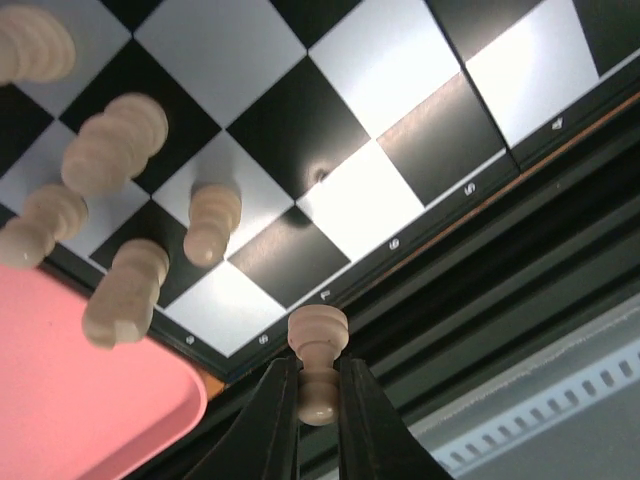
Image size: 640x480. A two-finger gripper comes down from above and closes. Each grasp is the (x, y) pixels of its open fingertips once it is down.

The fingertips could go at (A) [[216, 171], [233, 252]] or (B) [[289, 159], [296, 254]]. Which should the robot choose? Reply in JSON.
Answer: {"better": "A", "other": "misses"}

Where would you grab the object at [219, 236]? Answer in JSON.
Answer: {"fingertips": [[162, 217], [268, 214]]}

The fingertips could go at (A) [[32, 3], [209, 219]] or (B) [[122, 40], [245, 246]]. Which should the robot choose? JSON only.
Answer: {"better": "A", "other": "blocked"}

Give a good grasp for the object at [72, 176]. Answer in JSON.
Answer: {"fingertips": [[67, 69], [185, 182]]}

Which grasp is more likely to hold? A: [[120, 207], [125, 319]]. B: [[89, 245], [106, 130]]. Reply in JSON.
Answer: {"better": "A", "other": "finger_hits_object"}

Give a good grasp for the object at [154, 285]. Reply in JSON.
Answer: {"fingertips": [[76, 253], [199, 282]]}

